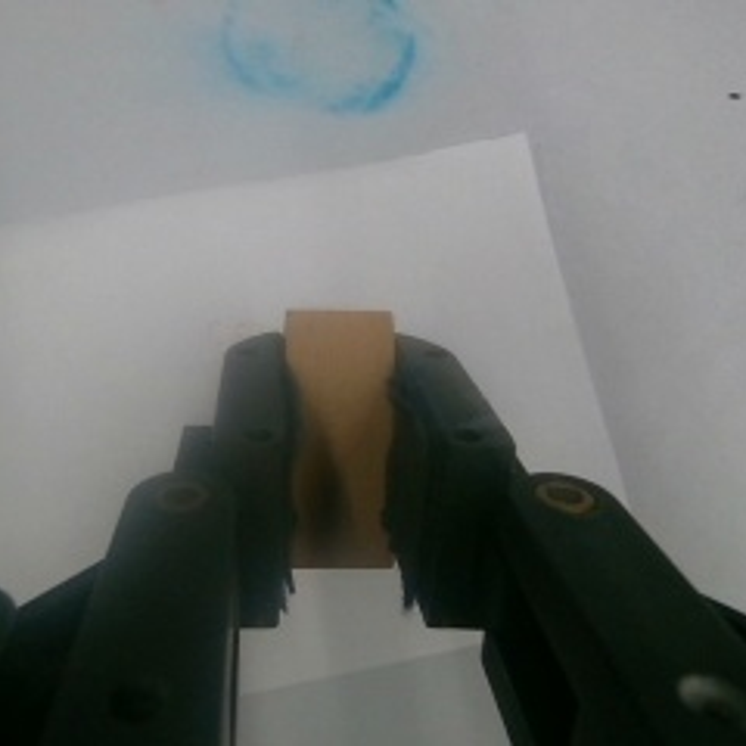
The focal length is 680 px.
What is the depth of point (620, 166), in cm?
16.3
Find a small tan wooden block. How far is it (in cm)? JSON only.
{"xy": [337, 408], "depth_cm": 9.9}
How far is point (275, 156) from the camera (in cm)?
16.1
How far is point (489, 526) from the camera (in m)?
0.077
